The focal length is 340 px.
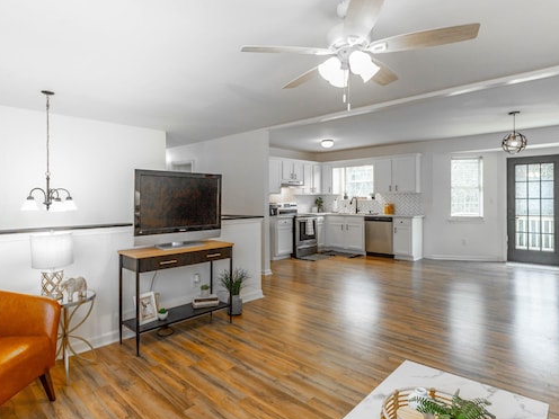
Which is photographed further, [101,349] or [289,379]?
[101,349]

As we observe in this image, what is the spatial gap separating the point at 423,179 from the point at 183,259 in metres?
6.14

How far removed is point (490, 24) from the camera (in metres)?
2.49

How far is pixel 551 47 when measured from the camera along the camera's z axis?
9.55 ft

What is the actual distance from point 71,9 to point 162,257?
1.97 m

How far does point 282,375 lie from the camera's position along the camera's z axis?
2.56 metres

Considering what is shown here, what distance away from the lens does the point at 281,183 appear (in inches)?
304

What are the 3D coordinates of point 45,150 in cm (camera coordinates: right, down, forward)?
(-323, -81, 450)

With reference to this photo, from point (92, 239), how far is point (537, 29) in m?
3.95

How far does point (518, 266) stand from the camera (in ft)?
21.7

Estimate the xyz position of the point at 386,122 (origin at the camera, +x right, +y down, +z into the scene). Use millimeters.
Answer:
(1748, -1438, 5719)

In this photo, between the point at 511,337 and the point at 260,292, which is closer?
the point at 511,337

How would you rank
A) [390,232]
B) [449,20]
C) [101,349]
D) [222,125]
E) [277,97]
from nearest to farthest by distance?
[449,20] < [101,349] < [277,97] < [222,125] < [390,232]

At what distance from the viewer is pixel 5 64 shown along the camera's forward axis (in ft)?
9.57

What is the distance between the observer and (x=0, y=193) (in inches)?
164

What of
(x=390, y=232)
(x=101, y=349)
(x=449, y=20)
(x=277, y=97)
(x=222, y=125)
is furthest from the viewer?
(x=390, y=232)

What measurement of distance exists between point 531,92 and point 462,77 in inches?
53.4

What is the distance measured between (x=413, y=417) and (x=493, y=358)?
7.13 ft

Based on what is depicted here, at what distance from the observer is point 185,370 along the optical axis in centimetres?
262

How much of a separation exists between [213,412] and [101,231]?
1.93 m

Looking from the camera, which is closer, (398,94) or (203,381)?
(203,381)

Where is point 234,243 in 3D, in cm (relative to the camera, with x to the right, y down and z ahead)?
(-58, 45, 428)

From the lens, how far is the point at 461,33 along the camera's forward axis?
6.04ft
